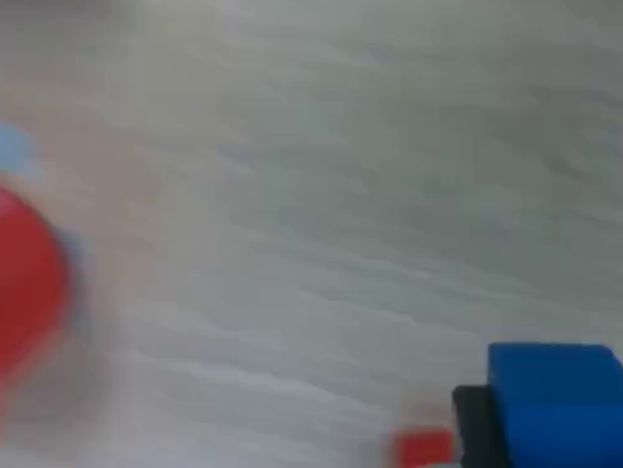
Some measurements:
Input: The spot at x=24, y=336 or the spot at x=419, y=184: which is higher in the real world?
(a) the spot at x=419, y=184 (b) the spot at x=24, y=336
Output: (b) the spot at x=24, y=336
